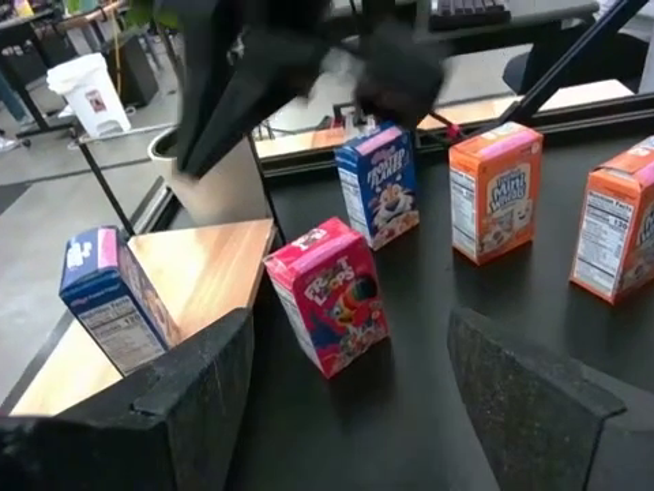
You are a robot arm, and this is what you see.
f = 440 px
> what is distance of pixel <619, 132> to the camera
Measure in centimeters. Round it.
60
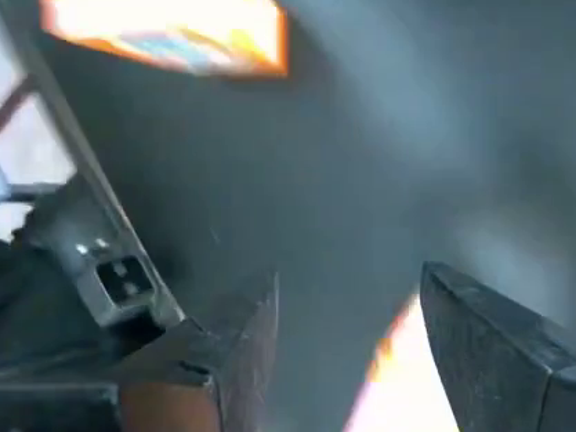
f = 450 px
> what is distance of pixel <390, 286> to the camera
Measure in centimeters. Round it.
30
